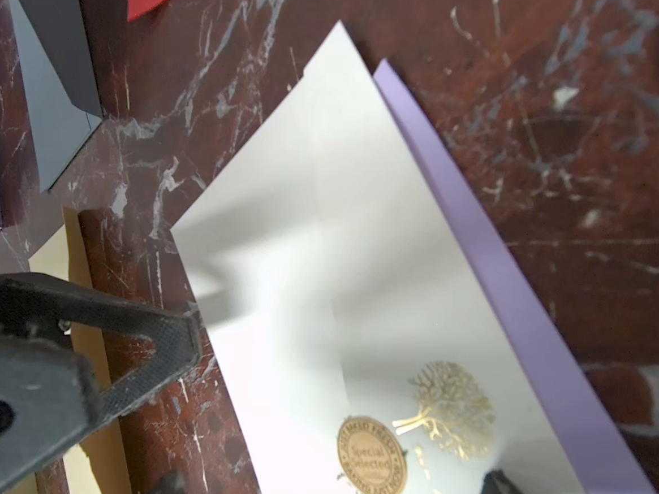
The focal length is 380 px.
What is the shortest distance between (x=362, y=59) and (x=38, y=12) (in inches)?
7.43

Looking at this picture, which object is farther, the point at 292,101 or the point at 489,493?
the point at 292,101

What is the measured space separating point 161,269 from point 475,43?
161 millimetres

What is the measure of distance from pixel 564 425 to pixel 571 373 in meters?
0.01

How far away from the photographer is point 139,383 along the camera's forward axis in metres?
0.13

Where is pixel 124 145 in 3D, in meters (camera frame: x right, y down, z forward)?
(-0.109, -0.049, 0.205)

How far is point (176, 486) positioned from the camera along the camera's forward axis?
8.7 cm

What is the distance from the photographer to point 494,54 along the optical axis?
9.2cm

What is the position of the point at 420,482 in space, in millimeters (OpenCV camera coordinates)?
(26, 63, 105)

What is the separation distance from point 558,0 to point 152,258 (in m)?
0.18

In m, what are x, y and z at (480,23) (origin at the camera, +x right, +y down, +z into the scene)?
(0.036, -0.050, 0.094)

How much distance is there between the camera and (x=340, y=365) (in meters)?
0.12

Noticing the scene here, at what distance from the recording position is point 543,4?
0.283 feet

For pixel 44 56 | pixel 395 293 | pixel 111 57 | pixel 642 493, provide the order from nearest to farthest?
pixel 642 493 → pixel 395 293 → pixel 111 57 → pixel 44 56

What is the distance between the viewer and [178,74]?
17.2cm

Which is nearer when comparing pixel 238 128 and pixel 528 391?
pixel 528 391

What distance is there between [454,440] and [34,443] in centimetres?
9.8

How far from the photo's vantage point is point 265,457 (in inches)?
5.78

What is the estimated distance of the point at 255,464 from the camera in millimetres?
151

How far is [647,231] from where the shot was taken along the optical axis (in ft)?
0.25

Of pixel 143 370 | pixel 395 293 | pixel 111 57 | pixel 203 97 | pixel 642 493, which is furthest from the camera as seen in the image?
pixel 111 57

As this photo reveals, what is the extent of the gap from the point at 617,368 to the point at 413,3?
9.5cm

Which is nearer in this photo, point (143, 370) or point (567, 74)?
point (567, 74)
